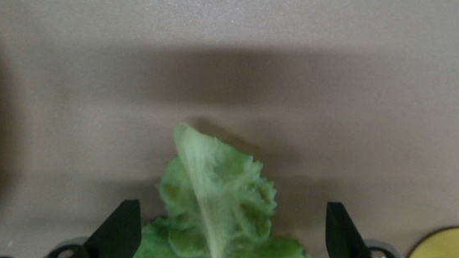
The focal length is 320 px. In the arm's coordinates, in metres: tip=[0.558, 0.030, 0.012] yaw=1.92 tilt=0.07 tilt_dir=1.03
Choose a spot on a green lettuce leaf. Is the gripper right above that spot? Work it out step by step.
Green lettuce leaf: pixel (214, 245)
Where the gripper would land: (236, 206)
Error right in the picture ≈ -0.013 m
Error up in the picture ≈ -0.020 m
Picture right, in the arm's axes = (cos(yaw), sin(yaw)) = (cos(1.92), sin(1.92)) = (-0.342, 0.940)
Picture up, in the arm's axes = (-sin(yaw), cos(yaw)) = (-0.940, -0.342)
Move = error right × picture right + error up × picture up = -0.013 × (-0.342, 0.940) + (-0.020) × (-0.940, -0.342) = (0.023, -0.005) m
New position = tip + move = (0.558, 0.030) + (0.023, -0.005) = (0.581, 0.025) m
Length of the move = √(0.023² + (-0.005)²) = 0.024 m
Lined up (within 0.02 m)? 0.024 ≥ 0.02, so no
